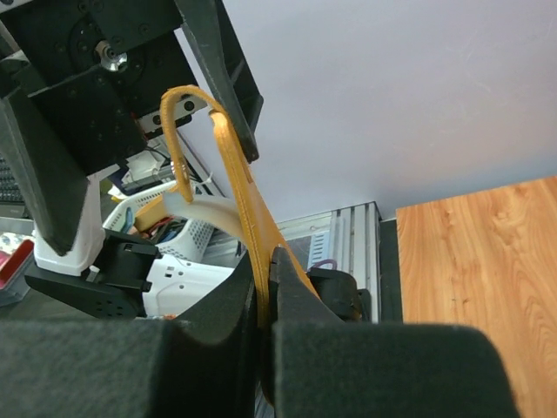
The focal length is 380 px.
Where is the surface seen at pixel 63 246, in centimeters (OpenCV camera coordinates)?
(-8.6, 1.5, 15.1)

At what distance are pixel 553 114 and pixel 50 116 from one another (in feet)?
2.158

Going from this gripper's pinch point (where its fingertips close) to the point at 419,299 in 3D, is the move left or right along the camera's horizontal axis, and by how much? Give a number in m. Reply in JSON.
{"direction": "right", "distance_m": 0.212}

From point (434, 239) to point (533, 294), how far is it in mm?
167

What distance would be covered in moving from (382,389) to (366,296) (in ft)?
1.934

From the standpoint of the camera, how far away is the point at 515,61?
1.707ft

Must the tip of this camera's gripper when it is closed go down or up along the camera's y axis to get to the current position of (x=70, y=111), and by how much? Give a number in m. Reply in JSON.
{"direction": "up", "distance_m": 0.070}

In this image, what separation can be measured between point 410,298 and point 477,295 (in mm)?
91

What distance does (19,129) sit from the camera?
15.7cm

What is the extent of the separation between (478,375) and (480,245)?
615mm

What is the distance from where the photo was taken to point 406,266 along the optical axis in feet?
1.979

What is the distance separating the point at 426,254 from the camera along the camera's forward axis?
0.601 metres

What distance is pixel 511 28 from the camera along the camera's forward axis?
494 millimetres

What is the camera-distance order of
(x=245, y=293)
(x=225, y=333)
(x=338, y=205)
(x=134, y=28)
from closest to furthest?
1. (x=225, y=333)
2. (x=245, y=293)
3. (x=134, y=28)
4. (x=338, y=205)

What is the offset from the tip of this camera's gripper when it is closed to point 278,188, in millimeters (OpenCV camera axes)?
(3, -60, 613)

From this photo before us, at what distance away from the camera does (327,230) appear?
744 mm

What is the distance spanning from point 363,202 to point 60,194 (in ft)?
2.099

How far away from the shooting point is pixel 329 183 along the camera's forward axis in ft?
2.401

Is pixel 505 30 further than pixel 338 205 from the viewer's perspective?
No

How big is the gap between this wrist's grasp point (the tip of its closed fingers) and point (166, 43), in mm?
132

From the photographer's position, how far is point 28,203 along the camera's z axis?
0.494ft

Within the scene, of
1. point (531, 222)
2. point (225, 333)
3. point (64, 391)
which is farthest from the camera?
point (531, 222)

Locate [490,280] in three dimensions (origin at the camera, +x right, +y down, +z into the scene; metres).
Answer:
(0.300, 0.101, 0.521)

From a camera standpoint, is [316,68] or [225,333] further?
[316,68]

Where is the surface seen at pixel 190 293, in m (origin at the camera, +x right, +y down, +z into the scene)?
(-0.103, 0.098, 0.439)

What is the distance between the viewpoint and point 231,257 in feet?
2.680

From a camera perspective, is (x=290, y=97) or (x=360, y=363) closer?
(x=360, y=363)
